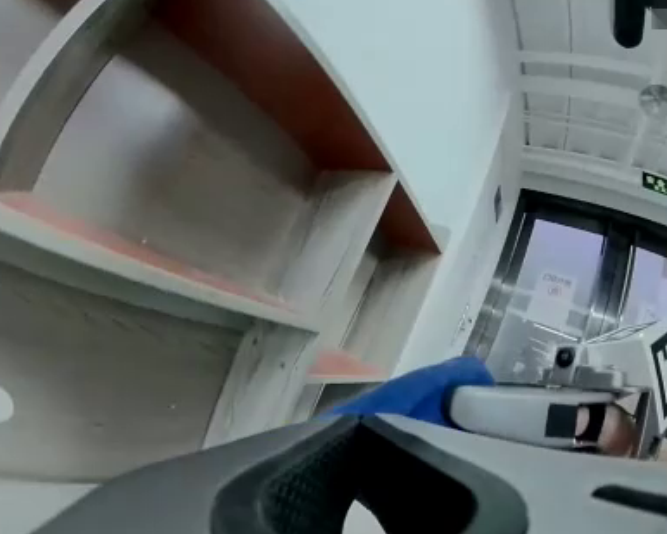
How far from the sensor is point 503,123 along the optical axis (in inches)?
40.91

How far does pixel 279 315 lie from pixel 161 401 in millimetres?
234

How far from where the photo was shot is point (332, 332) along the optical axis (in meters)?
0.53

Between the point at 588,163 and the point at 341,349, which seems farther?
the point at 588,163

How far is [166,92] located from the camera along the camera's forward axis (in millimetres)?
228

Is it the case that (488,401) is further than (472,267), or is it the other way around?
(472,267)

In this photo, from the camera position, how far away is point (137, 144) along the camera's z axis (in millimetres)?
225

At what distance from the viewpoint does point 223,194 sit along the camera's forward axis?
0.31 m

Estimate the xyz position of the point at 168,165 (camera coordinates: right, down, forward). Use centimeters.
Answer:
(-17.7, -11.1, 25.3)

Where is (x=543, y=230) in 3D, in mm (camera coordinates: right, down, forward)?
(1841, -364, 1890)

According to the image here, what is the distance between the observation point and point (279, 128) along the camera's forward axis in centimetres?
32.8

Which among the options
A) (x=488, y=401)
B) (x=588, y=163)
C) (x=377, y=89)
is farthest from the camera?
(x=588, y=163)

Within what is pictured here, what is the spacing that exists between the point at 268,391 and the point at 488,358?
2107 mm

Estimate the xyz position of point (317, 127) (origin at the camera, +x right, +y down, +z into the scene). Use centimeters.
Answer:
(-2.1, -16.6, 29.4)

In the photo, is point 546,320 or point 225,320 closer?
point 225,320

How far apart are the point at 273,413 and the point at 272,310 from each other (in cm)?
15.0

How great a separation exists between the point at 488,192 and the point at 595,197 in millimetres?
1199

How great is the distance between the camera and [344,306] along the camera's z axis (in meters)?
0.54

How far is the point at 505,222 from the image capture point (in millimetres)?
1783

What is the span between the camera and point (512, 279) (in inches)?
75.23

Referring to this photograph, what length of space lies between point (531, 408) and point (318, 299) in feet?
0.79

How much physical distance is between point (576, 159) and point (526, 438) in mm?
2300

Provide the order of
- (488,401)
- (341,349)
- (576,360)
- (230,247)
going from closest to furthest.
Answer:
1. (488,401)
2. (576,360)
3. (230,247)
4. (341,349)
